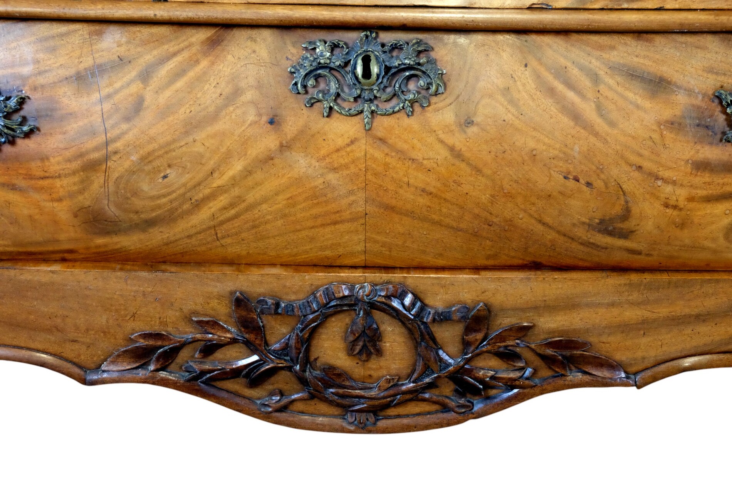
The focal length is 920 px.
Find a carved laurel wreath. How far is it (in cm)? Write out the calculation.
Pixel: (364, 346)
Endpoints: (115, 353), (623, 371)
Span in pixels = sqrt((623 - 115)^2 + (371 - 353)^2) = 508 px
Actual span: about 44.0 cm
Depth = focal length * actual span / span in pixels = 920 * 44.0 / 508 = 79.7 cm
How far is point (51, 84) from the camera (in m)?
0.729
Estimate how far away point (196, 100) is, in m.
0.731
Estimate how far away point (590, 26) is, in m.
0.707
